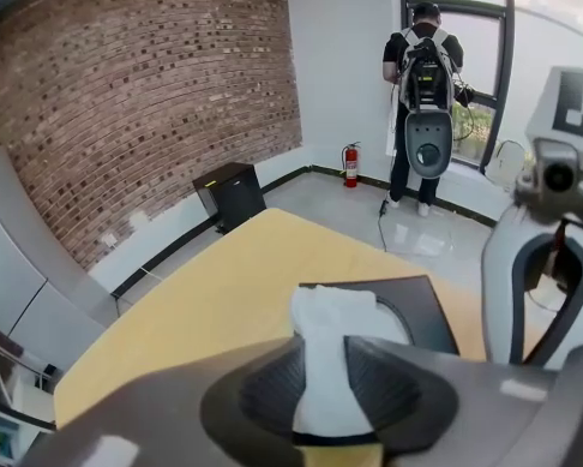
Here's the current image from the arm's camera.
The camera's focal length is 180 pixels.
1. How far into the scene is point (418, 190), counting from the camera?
1.48 m
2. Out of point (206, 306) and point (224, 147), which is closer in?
point (206, 306)
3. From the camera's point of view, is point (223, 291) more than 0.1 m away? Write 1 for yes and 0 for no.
1
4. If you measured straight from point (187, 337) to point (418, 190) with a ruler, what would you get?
1.95 m
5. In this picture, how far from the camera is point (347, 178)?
1.82 m
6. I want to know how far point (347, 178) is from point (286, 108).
1.06 m
